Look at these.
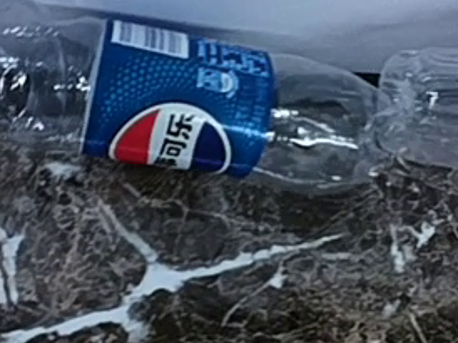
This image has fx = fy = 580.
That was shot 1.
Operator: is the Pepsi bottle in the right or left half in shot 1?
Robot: left
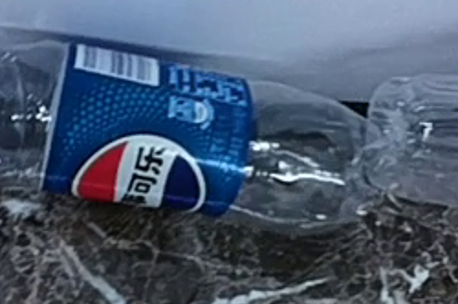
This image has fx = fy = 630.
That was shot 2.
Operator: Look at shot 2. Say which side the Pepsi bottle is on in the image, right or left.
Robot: left
